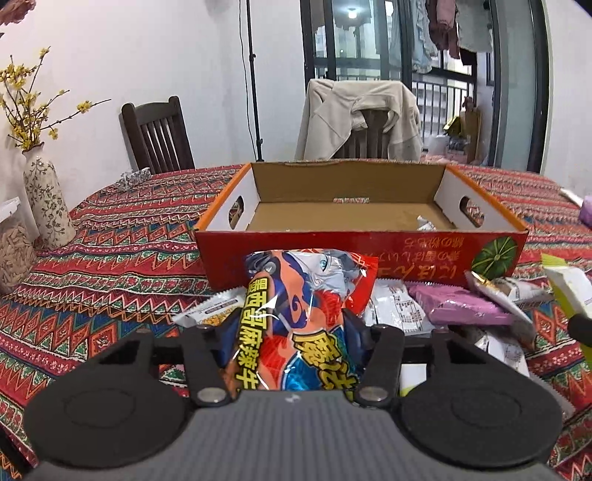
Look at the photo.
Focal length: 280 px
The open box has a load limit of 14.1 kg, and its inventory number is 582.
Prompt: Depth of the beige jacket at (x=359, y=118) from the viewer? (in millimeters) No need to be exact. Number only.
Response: 1103

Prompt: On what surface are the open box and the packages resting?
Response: They are resting on a table covered with a patterned, multicoloured cloth.

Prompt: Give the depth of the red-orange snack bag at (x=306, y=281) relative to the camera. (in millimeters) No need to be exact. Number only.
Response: 160

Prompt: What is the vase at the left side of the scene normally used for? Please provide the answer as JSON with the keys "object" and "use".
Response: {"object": "vase", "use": "holding and displaying flowers"}

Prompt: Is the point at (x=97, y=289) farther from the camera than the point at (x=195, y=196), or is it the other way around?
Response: point at (x=195, y=196)

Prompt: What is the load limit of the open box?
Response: The load limit of the open box is 14.1 kg.

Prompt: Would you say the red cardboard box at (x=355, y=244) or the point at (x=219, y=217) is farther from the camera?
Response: point at (x=219, y=217)

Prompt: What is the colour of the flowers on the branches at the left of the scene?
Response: Yellow

